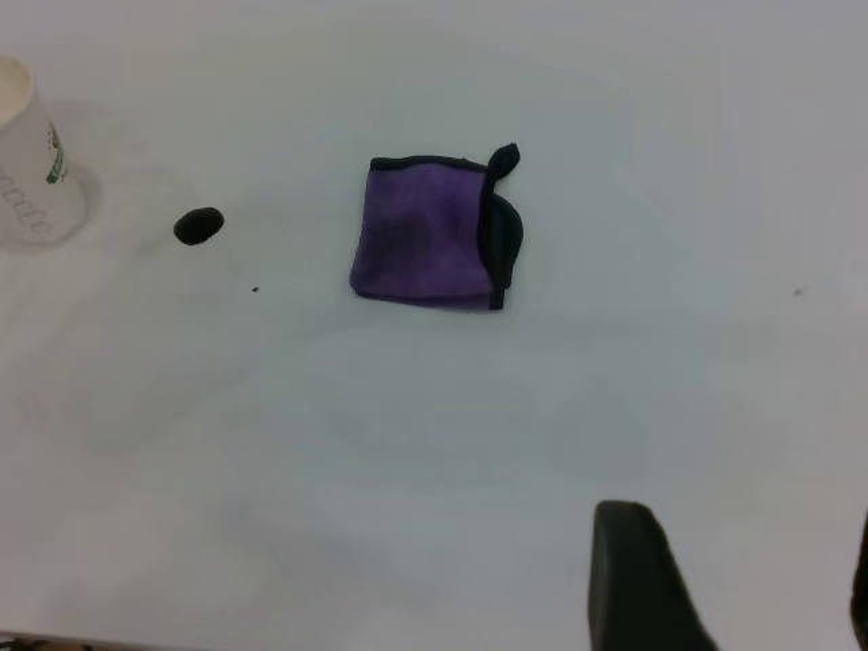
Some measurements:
[request] Would a 5 cm slot accommodate the rag widthwise?
[reply] No
[request] So how far away from us is the cup in this picture?
[reply] 55.2 cm
[request] Roughly how far is the rag at pixel (431, 232) from the cup at pixel (30, 155) in the actual scene?
[reply] 27.2 cm
